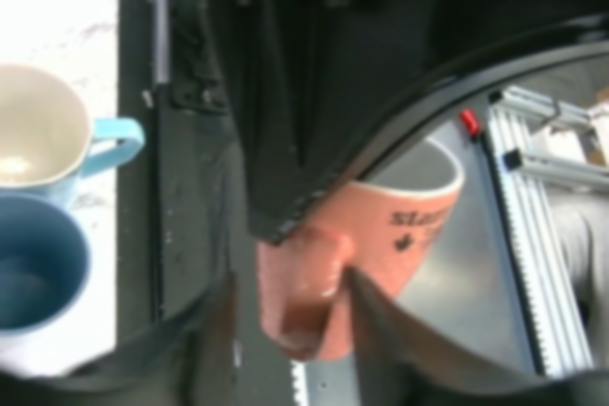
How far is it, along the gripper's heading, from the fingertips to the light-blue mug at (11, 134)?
6.9 inches.
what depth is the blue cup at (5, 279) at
12.8 inches.
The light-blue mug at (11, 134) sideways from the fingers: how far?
Left: 8.0 inches.
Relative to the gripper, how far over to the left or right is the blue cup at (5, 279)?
Left: 8.2 inches.
